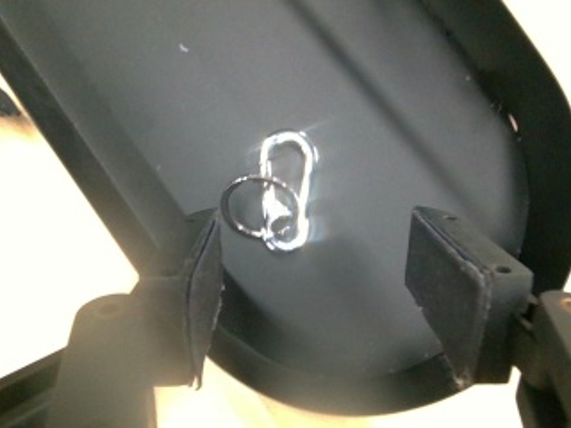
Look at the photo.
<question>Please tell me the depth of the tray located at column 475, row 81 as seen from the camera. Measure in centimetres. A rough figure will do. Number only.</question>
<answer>16</answer>
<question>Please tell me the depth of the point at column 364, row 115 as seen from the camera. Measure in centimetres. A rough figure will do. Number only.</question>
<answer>16</answer>
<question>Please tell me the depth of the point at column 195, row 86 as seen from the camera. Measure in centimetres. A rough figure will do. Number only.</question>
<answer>16</answer>
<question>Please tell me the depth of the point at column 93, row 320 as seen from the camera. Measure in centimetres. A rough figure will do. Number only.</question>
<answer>7</answer>
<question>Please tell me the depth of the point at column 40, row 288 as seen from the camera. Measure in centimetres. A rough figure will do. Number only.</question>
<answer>16</answer>
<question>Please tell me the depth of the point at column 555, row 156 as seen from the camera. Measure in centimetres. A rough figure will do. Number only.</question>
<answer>14</answer>
